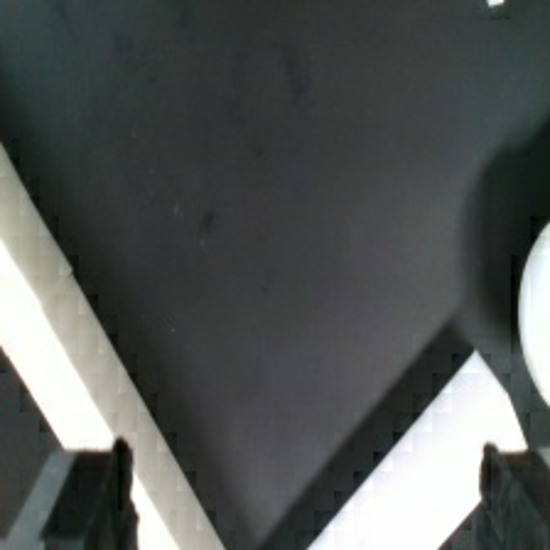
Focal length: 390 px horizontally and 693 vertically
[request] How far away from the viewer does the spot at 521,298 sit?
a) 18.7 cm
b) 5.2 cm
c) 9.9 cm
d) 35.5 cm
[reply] a
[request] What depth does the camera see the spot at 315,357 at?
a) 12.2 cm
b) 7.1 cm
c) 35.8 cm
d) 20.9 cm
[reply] d
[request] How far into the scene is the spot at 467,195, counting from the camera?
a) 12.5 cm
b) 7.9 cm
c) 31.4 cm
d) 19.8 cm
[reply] d
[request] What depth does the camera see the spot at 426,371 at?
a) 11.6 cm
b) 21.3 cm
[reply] b
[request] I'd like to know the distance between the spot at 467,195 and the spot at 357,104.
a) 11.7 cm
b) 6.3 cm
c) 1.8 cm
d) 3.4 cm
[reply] b
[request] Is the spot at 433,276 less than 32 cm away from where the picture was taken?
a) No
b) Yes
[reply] b
